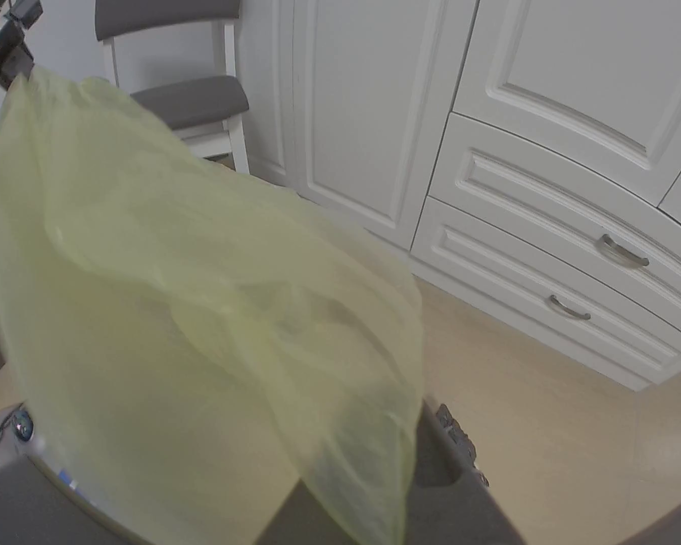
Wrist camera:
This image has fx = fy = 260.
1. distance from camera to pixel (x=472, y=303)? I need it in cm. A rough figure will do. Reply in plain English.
About 64 centimetres from the camera.
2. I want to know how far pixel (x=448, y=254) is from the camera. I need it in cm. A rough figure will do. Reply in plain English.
Roughly 58 centimetres.
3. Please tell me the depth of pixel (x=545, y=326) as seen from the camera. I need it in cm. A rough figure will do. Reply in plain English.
52 centimetres from the camera.
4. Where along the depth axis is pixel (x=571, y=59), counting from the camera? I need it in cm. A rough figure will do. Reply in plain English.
Approximately 20 centimetres.
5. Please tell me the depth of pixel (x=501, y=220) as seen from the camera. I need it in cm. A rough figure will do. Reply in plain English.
It's 44 centimetres away.
